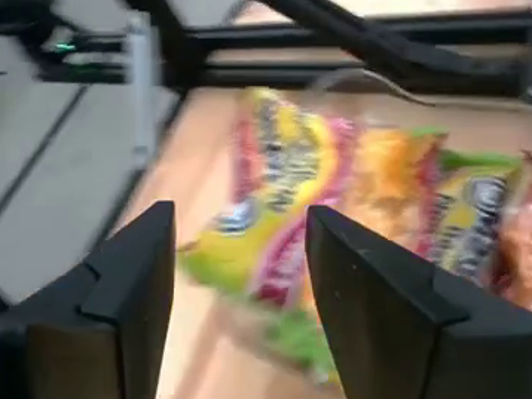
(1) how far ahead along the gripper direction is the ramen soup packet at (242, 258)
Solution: Approx. 9.3 cm.
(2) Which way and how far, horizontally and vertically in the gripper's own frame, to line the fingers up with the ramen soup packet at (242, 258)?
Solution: Right by 1.0 cm, down by 7.2 cm.
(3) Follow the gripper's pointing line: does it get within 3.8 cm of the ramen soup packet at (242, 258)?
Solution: No.
